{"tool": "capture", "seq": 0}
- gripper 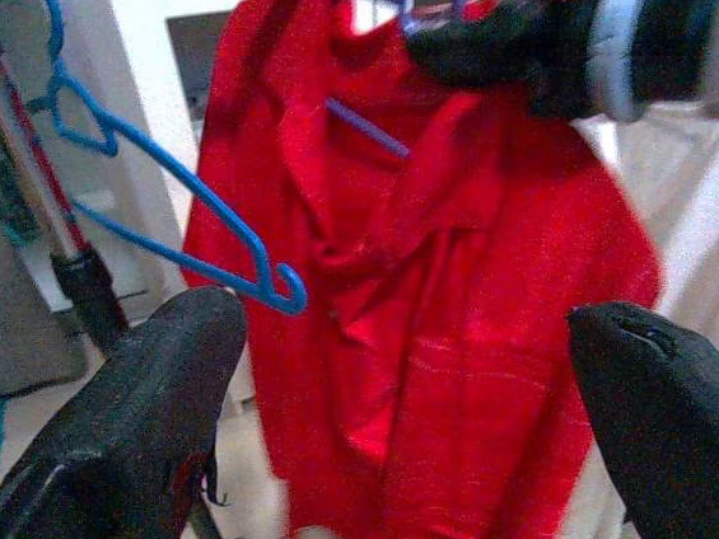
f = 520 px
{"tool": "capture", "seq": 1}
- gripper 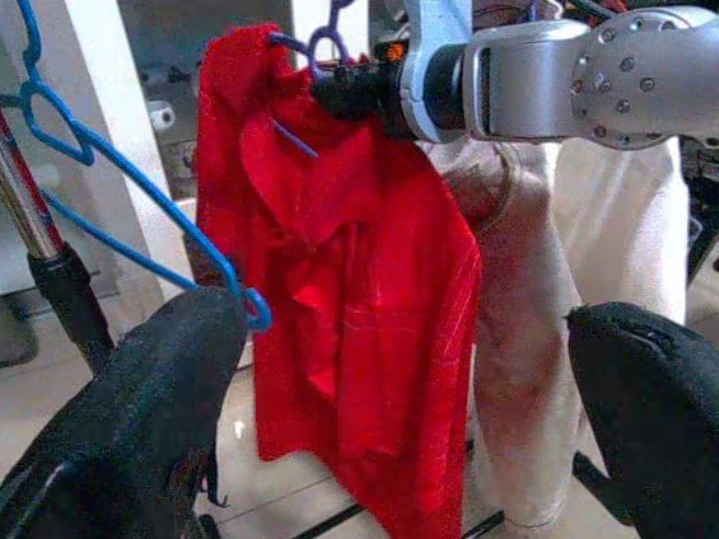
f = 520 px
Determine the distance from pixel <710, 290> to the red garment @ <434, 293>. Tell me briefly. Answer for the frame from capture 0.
Around 284 mm.
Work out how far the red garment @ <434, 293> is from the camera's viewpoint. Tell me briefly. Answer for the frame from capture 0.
About 332 mm from the camera.
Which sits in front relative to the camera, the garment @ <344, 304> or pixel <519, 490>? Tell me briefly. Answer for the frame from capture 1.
Should be the garment @ <344, 304>.
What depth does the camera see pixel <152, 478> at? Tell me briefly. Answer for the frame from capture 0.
I'd say 64 mm.
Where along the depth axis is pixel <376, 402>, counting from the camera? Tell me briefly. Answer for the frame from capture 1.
It's 468 mm away.
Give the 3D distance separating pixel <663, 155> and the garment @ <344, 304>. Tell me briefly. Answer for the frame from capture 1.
Close to 325 mm.
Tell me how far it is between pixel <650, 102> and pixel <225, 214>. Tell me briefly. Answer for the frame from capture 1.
Just about 414 mm.
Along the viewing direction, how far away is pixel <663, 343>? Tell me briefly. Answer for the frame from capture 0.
Its depth is about 77 mm.
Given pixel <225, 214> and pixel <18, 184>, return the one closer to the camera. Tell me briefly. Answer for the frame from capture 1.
Pixel <18, 184> is nearer the lens.
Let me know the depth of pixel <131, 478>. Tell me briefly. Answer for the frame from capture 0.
60 mm, roughly.
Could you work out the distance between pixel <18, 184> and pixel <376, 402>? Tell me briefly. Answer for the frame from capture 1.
Looks like 322 mm.
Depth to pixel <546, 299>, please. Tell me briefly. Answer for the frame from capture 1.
Its depth is about 450 mm.
